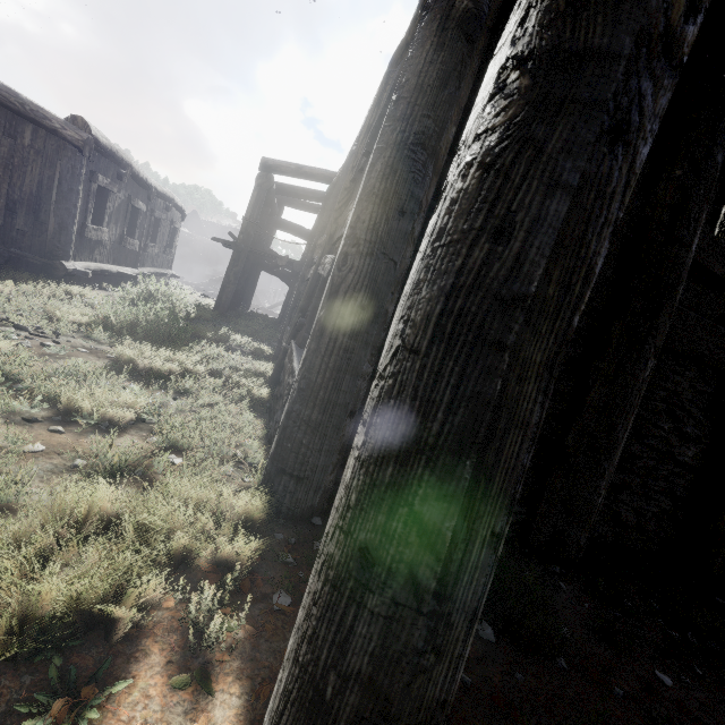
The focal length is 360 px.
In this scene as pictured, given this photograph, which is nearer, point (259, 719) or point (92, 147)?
point (259, 719)

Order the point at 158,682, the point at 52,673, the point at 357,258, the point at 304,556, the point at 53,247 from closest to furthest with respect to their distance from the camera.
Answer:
the point at 52,673 → the point at 158,682 → the point at 304,556 → the point at 357,258 → the point at 53,247

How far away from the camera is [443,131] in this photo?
2.66 m

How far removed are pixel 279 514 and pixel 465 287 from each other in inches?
95.8

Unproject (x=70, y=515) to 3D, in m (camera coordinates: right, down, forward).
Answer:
(-1.54, 0.81, 1.91)

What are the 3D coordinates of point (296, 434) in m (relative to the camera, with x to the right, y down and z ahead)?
(-0.48, 0.52, 2.64)

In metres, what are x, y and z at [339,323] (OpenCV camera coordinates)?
(-0.17, -0.28, 2.62)

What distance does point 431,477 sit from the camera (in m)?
0.72

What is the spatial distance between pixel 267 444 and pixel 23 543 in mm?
2259

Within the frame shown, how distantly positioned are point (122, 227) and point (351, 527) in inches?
488

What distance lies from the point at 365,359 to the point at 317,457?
797 mm

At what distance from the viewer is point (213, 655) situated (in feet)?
5.14

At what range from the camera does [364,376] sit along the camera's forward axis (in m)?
2.80

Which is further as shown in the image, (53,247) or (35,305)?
(53,247)

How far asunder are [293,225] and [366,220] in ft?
54.7

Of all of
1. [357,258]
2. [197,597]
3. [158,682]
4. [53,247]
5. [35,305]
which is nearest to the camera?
[158,682]

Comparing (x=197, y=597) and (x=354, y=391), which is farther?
(x=354, y=391)

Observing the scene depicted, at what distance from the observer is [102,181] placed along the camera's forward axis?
331 inches

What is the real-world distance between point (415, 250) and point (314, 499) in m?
2.13

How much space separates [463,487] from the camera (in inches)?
28.1

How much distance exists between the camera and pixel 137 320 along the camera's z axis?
617 centimetres

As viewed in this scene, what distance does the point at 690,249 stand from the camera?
126 inches

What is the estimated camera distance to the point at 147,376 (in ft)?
14.3
